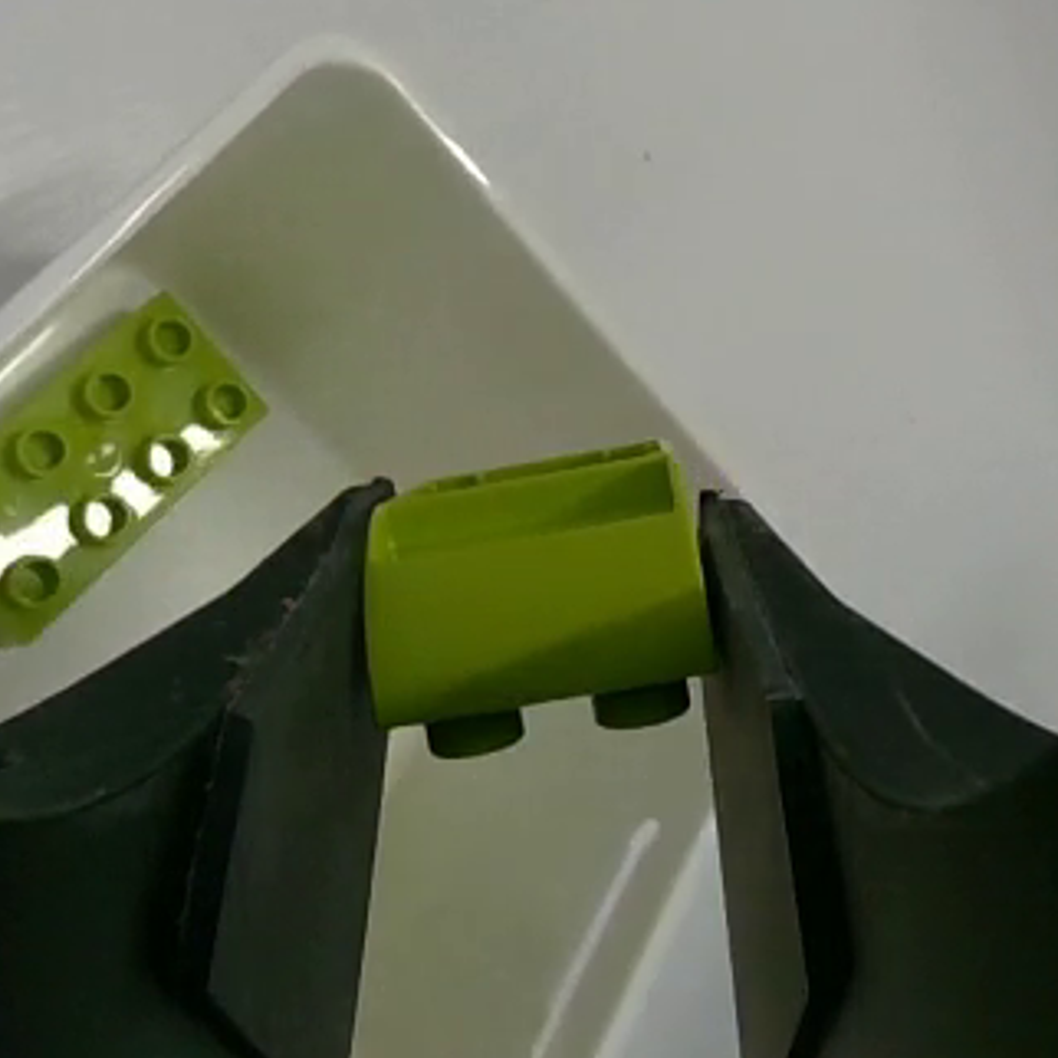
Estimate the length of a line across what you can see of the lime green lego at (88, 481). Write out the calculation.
True size ≈ 3.1 cm
Edges: (18, 407), (140, 536)
Size in pixels = √((140 - 18)² + (536 - 407)²) = 178 px
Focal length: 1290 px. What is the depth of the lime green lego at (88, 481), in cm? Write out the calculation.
Distance from the camera = focal length × true size / size in pixels = 1290 × 3.1 / 178 = 22.5 cm
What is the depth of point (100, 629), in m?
0.243
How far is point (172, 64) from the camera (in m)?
0.274
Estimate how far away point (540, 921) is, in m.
0.224
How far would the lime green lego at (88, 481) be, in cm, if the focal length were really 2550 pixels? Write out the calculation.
Distance from the camera = focal length × true size / size in pixels = 2550 × 3.1 / 178 = 44.4 cm
